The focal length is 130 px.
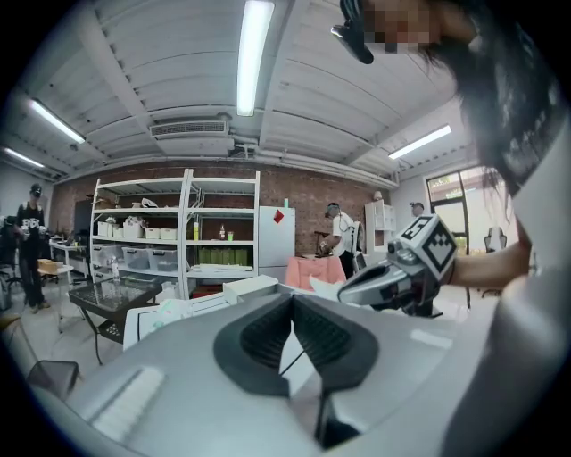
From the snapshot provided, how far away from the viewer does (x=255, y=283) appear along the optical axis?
65.1cm

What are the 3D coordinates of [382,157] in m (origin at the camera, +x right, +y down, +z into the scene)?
(2.194, -1.652, 2.567)

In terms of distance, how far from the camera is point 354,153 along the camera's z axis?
2.539 meters

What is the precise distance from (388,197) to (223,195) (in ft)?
14.798

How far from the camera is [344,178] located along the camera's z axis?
3.078 metres

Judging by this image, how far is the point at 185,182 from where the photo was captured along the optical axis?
1.520 m

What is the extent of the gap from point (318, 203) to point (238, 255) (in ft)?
6.256

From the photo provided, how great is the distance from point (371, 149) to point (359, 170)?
1.901 ft

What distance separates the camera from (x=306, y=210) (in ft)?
8.943

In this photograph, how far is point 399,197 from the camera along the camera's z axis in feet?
10.899

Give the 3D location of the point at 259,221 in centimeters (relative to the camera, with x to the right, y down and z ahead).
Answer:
(-40.5, -8.4, 182.5)

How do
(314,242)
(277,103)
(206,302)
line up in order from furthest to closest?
(314,242), (277,103), (206,302)

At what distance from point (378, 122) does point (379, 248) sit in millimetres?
2802

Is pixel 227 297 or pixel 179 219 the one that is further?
pixel 179 219

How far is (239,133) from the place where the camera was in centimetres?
204.6

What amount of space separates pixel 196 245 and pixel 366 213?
12.354 feet

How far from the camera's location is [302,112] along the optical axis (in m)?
1.637

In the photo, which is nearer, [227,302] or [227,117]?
[227,302]

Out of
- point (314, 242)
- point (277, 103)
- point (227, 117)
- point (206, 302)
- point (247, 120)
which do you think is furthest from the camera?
point (314, 242)

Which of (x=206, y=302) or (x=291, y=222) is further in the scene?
(x=291, y=222)

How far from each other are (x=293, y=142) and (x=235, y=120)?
1.117m

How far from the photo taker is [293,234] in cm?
196.8

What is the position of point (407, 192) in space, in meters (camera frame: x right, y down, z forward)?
(3.427, -1.029, 3.077)
